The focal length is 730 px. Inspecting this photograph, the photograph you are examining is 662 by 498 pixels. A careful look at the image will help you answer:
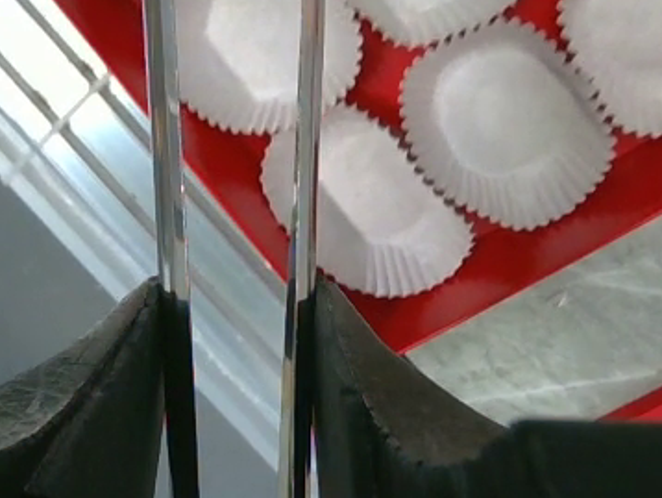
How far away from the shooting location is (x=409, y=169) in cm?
30.7

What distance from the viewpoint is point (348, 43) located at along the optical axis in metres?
0.272

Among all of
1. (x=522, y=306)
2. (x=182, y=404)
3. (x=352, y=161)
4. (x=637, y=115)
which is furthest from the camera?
(x=522, y=306)

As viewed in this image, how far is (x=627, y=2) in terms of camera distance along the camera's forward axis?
10.80 inches

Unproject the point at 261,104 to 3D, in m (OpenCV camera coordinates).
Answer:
(-0.029, -0.061, 0.301)

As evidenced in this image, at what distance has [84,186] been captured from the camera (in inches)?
13.38

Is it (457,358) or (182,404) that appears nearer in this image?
(182,404)

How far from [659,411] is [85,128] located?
0.954ft

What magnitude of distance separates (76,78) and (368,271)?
0.157 meters

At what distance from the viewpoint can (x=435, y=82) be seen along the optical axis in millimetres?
291

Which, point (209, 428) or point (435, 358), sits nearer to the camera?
point (435, 358)

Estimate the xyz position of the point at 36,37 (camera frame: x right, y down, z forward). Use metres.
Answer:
(-0.133, -0.095, 0.313)

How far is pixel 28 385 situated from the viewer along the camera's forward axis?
0.088 metres

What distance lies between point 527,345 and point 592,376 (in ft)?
0.108

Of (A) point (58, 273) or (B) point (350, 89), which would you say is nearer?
(B) point (350, 89)

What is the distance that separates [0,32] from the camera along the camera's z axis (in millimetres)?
314

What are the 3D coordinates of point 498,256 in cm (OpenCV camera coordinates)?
(6.6, 0.3, 29.8)

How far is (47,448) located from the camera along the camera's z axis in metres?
0.064

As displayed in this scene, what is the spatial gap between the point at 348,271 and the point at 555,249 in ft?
0.279

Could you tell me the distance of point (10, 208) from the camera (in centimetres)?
34.9

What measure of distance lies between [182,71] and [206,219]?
0.254 ft

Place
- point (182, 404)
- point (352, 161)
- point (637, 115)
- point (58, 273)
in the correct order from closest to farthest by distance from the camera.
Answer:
point (182, 404) < point (637, 115) < point (352, 161) < point (58, 273)

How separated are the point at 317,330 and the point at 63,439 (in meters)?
0.052
